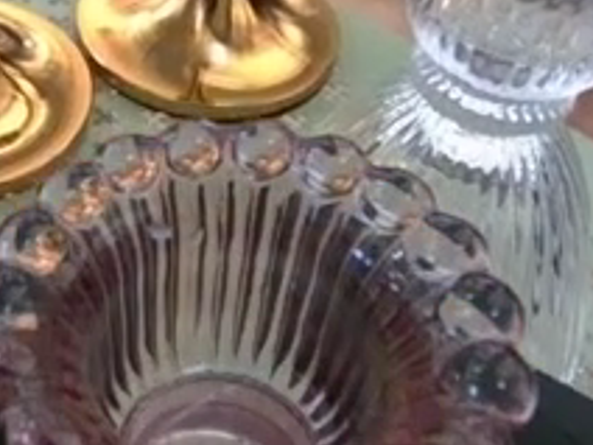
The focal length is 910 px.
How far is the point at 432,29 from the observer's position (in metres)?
0.129

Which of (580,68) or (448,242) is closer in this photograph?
(448,242)

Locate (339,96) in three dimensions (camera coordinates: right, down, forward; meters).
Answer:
(0.010, -0.030, 0.220)

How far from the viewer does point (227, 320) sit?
90 millimetres

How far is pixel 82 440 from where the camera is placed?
0.207 ft

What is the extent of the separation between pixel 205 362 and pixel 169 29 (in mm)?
136

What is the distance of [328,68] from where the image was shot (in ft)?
0.719

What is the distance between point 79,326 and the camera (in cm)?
7.9

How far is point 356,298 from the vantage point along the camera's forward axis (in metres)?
0.084

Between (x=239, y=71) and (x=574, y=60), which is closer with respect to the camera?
(x=574, y=60)

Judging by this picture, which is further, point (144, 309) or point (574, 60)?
point (574, 60)

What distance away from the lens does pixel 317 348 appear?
3.51 inches

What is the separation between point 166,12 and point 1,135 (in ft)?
0.183

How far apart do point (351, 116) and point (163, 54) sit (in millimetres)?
46

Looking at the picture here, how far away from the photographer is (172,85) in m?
0.207

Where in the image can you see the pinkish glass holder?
(250, 356)

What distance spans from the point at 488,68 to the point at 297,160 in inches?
2.04

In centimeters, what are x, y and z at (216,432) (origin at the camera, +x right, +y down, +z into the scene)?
(-0.8, 2.1, 9.5)
